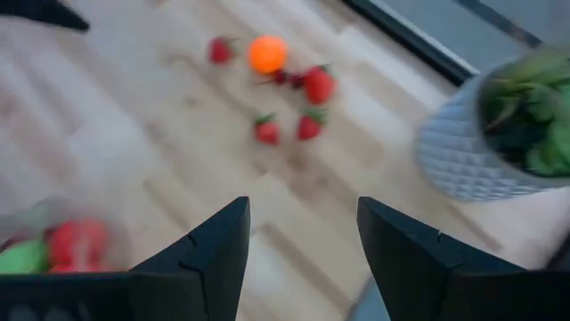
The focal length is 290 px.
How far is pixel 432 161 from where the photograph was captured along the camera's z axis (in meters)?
0.35

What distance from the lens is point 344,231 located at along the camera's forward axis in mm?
364

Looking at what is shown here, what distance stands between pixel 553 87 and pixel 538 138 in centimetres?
4.3

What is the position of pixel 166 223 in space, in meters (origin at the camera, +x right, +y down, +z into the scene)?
(-0.149, 0.083, 0.372)

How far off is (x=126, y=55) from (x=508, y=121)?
1.612 ft

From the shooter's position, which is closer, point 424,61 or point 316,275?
point 316,275

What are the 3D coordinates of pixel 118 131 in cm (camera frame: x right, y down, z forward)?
(-23.2, -3.8, 40.7)

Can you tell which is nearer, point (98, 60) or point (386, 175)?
point (386, 175)

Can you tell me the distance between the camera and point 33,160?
398mm

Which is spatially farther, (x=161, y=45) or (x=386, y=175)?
(x=161, y=45)

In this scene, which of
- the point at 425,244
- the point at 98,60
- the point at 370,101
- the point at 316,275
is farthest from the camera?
the point at 98,60

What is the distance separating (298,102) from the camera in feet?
1.35

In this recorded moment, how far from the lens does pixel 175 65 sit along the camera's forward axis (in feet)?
1.43

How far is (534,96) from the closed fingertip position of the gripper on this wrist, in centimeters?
24.4

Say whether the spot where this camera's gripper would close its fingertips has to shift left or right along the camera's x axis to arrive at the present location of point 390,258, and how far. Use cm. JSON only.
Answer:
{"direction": "right", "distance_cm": 2.0}

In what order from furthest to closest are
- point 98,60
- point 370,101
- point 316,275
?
point 98,60 → point 370,101 → point 316,275

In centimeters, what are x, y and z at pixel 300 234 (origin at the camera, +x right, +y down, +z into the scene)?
(2.2, 9.4, 36.5)

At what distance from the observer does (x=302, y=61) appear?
0.43 m

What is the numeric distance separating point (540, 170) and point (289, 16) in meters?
0.38

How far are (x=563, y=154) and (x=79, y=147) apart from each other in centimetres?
53.6

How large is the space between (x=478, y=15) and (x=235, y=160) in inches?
17.91

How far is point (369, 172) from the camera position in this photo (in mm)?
384

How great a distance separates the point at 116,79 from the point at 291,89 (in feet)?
0.86

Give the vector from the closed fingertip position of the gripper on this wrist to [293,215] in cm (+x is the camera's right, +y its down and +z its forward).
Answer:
(0.2, 5.4, 26.2)

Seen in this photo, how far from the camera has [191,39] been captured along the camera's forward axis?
446 millimetres

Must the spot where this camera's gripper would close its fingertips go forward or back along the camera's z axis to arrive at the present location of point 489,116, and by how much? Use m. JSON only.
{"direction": "forward", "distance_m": 0.150}

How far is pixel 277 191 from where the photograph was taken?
380mm
